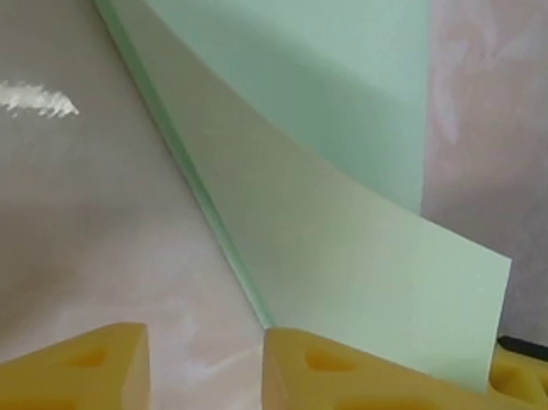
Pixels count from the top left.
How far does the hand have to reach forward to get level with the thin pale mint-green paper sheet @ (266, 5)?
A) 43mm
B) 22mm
A) 43mm
